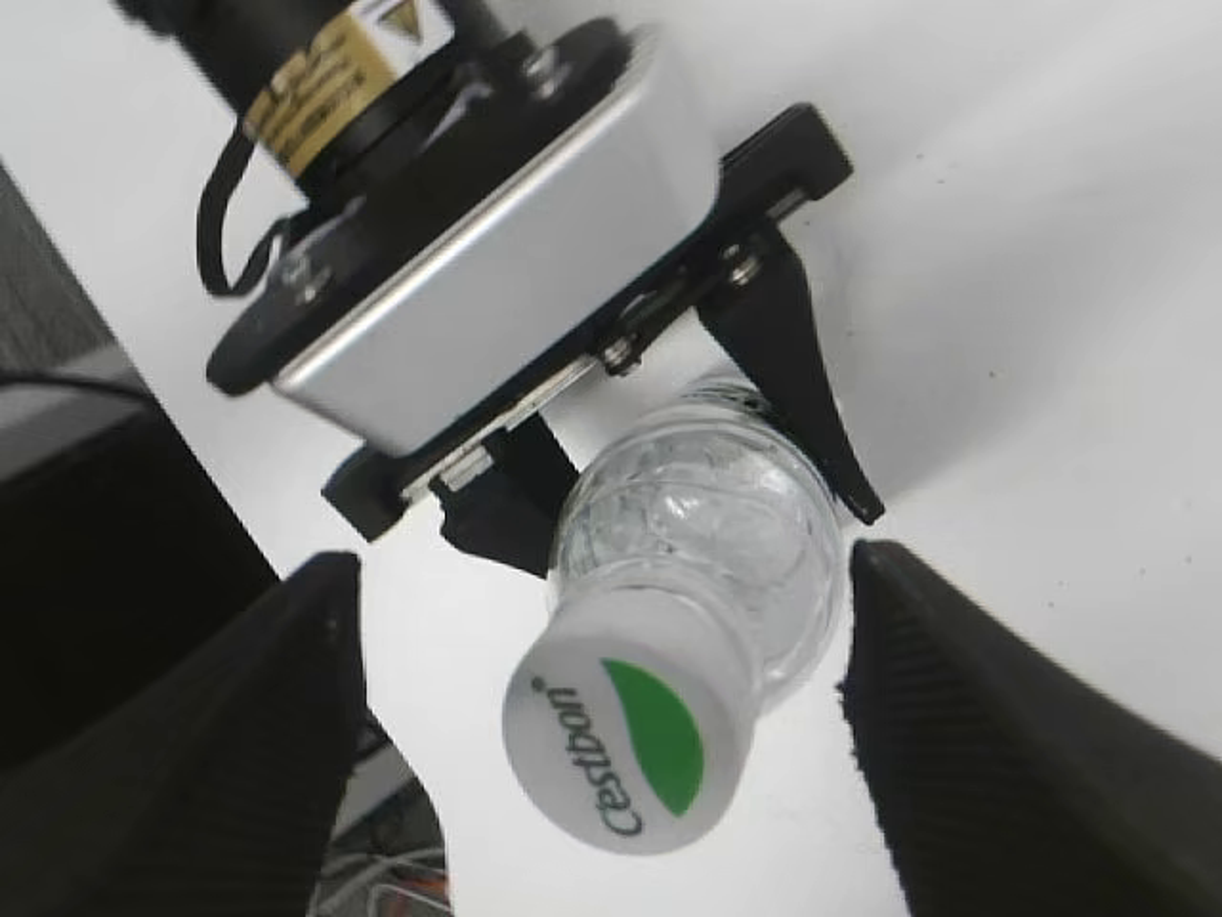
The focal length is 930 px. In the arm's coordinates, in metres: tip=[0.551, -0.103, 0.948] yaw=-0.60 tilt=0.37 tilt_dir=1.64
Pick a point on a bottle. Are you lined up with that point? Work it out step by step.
Bottle: at (697, 574)
Where the gripper would land: (614, 606)
Offset right in the picture ≈ 0.008 m
Offset up in the picture ≈ -0.002 m
Picture right, in the arm's axes = (cos(yaw), sin(yaw)) = (cos(-0.60), sin(-0.60)) = (0.825, -0.565)
Picture up, in the arm's axes = (-sin(yaw), cos(yaw)) = (0.565, 0.825)
Move = offset right × picture right + offset up × picture up = 0.008 × (0.825, -0.565) + (-0.002) × (0.565, 0.825) = (0.005, -0.006) m
New position = tip + move = (0.551, -0.103) + (0.005, -0.006) = (0.556, -0.109) m
Length of the move = √(0.005² + (-0.006)²) = 0.008 m
Lined up (within 0.02 m)? 0.008 < 0.02, so yes
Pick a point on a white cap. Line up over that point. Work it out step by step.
White cap: at (631, 702)
Where the gripper would land: (614, 606)
Offset right in the picture ≈ 0.002 m
Offset up in the picture ≈ -0.011 m
Picture right, in the arm's axes = (cos(yaw), sin(yaw)) = (cos(-0.60), sin(-0.60)) = (0.825, -0.565)
Picture up, in the arm's axes = (-sin(yaw), cos(yaw)) = (0.565, 0.825)
Move = offset right × picture right + offset up × picture up = 0.002 × (0.825, -0.565) + (-0.011) × (0.565, 0.825) = (-0.005, -0.010) m
New position = tip + move = (0.551, -0.103) + (-0.005, -0.010) = (0.546, -0.113) m
Length of the move = √((-0.005)² + (-0.010)²) = 0.011 m
Lined up before moving (within 0.02 m)? 0.011 < 0.02, so yes
